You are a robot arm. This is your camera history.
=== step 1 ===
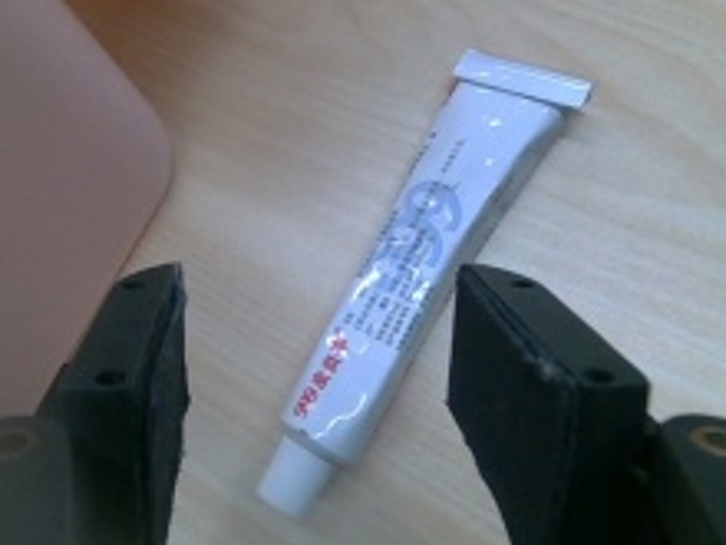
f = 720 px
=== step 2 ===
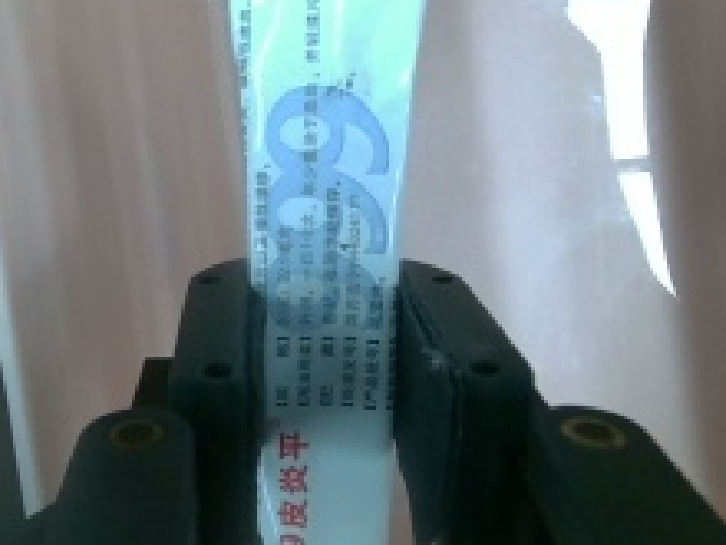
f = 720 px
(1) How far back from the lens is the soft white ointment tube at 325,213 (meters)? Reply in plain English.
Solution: I'd say 0.093 metres.
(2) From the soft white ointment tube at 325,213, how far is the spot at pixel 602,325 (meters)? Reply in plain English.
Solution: roughly 0.143 metres
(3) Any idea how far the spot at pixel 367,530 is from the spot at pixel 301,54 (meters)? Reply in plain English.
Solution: Around 0.068 metres, point to point.
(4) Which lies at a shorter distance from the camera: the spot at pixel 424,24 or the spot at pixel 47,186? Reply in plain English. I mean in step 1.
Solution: The spot at pixel 47,186 is nearer the lens.
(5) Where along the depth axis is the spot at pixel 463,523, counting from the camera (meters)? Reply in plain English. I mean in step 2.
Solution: 0.081 metres, roughly.
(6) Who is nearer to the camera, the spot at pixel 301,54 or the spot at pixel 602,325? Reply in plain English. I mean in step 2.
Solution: Should be the spot at pixel 301,54.
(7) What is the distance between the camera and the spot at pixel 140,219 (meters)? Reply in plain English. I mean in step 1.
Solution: Roughly 0.196 metres.
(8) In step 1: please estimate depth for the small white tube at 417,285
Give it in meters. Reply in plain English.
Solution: 0.178 metres.
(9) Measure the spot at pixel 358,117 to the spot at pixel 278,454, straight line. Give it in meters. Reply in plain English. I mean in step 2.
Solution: Looks like 0.048 metres.
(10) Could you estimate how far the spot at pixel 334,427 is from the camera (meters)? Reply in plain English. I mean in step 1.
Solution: It's 0.174 metres away.
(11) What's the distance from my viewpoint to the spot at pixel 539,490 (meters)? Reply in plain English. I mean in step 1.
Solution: That's 0.080 metres.
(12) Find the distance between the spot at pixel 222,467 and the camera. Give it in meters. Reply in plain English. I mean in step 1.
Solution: I'd say 0.189 metres.
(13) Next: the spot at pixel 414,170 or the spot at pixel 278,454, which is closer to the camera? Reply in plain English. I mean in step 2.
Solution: The closer one is the spot at pixel 278,454.
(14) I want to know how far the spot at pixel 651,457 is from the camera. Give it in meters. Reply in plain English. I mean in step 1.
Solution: I'd estimate 0.075 metres.
